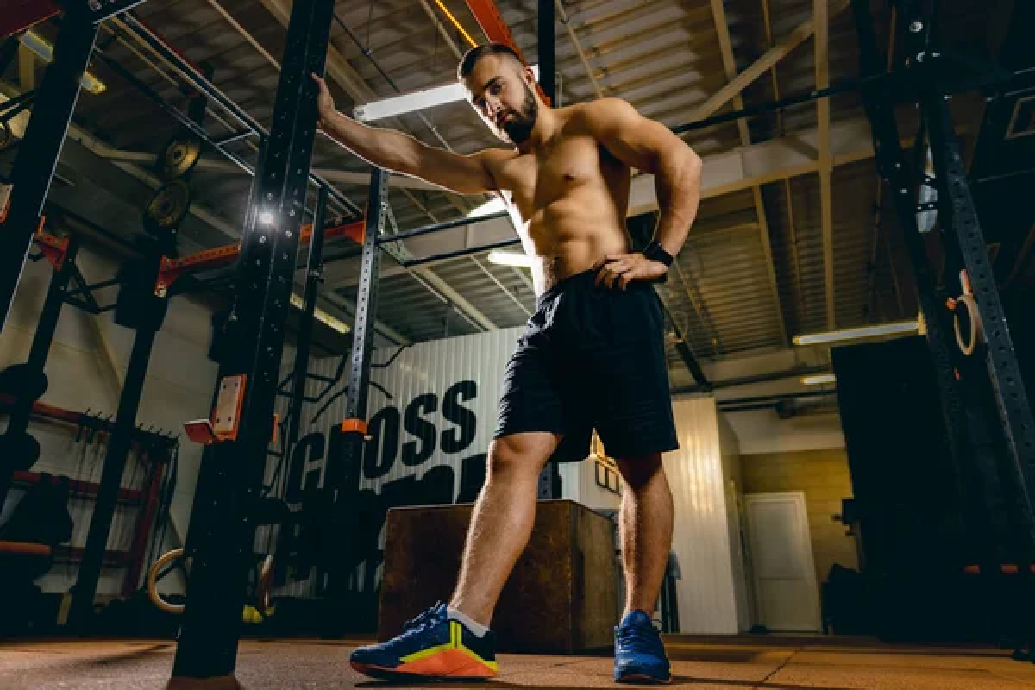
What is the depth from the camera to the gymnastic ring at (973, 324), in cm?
267.0
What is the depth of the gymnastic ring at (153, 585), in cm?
288.6
